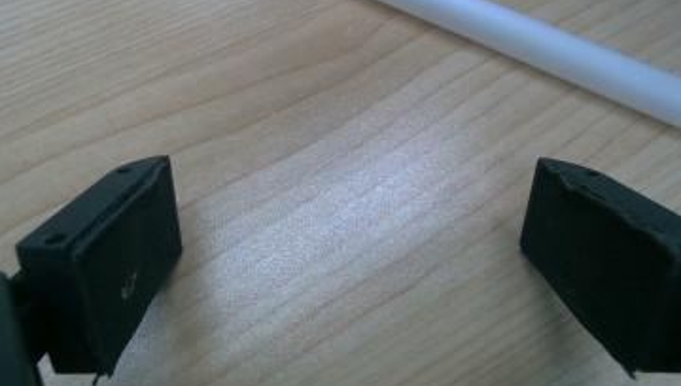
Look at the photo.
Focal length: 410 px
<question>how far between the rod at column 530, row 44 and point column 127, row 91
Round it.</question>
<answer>Around 12 centimetres</answer>
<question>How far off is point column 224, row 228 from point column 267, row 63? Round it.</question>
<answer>Around 5 centimetres</answer>
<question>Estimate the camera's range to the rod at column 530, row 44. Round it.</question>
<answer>Around 13 centimetres</answer>
